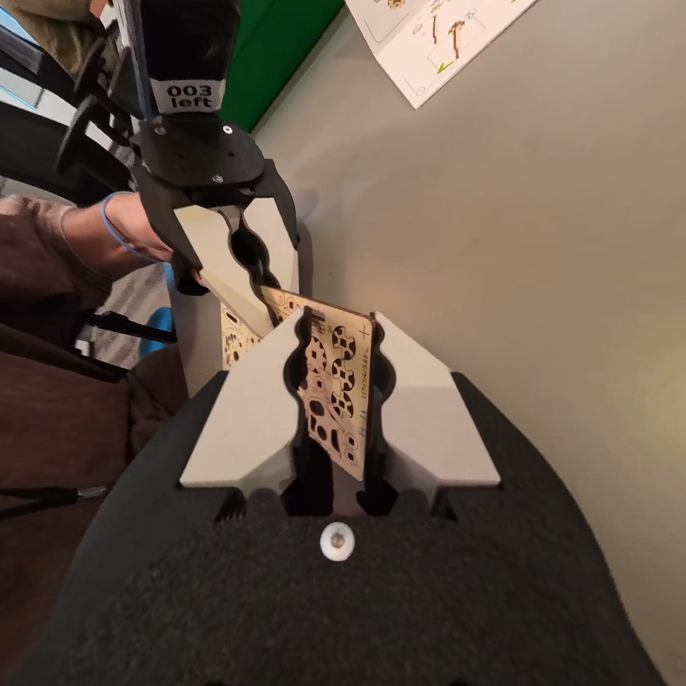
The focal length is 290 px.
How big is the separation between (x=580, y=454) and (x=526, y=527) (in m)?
0.088

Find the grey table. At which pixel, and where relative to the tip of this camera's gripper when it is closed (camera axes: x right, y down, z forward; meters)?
(520,259), offset (0.091, -0.027, -0.005)

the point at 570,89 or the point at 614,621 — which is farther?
the point at 570,89

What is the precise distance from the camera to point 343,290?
20.8 cm

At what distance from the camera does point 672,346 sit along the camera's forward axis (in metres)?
0.110

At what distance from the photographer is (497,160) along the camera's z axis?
16.6cm

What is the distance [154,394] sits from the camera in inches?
15.65

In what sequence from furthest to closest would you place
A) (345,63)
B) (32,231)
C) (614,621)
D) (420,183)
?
1. (32,231)
2. (345,63)
3. (420,183)
4. (614,621)

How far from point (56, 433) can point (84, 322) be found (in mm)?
189

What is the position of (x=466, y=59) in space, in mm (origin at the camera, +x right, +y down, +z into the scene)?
(83, -191, 194)

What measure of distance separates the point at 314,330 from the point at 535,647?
0.428 ft

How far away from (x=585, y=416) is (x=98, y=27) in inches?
95.98

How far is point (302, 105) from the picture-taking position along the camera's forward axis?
0.985 feet

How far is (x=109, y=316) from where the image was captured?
632 millimetres

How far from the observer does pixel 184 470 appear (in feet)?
0.214

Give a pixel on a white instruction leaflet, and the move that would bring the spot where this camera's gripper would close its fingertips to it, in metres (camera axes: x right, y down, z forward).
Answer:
(427, 44), offset (0.064, -0.207, 0.062)

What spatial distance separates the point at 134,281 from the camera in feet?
7.563

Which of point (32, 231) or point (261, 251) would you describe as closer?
point (261, 251)

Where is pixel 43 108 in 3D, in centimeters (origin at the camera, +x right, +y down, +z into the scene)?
(-345.1, -269.4, 331.1)
